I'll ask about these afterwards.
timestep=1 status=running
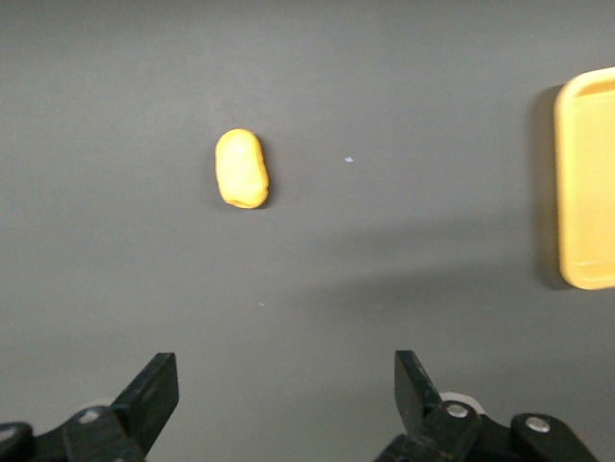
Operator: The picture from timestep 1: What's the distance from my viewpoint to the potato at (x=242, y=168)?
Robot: In camera coordinates, the potato at (x=242, y=168) has a depth of 425 mm.
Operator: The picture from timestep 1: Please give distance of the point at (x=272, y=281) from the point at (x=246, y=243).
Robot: The segment joining the point at (x=272, y=281) and the point at (x=246, y=243) has a length of 61 mm.
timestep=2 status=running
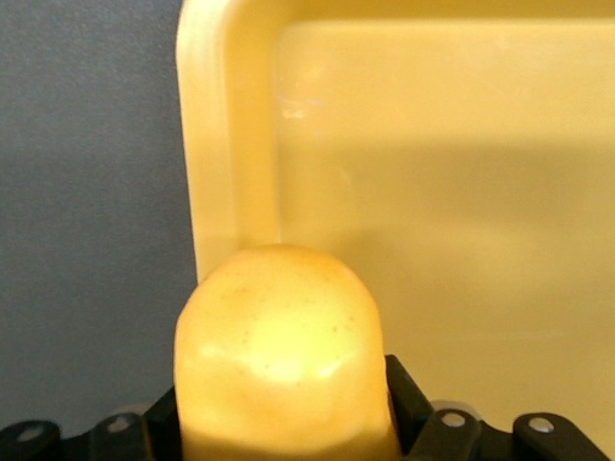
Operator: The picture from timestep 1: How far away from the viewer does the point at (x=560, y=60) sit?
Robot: The distance from the camera to the point at (x=560, y=60) is 439 mm.
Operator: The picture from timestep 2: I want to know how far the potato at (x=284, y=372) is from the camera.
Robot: Measured from the camera, the potato at (x=284, y=372) is 98 mm away.
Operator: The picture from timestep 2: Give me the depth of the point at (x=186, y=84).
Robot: The distance between the camera and the point at (x=186, y=84) comes out to 136 mm.
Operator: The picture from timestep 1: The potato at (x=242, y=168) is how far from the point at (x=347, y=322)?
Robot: As the crow flies, the point at (x=347, y=322) to the potato at (x=242, y=168) is 247 mm.
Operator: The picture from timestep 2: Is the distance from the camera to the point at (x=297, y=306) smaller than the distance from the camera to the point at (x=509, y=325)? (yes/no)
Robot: yes
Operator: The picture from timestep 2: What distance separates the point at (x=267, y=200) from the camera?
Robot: The scene depth at the point at (x=267, y=200) is 165 mm.
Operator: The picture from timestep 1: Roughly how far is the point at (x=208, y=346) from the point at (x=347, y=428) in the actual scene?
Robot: The estimated distance from the point at (x=347, y=428) to the point at (x=208, y=346) is 235 mm.
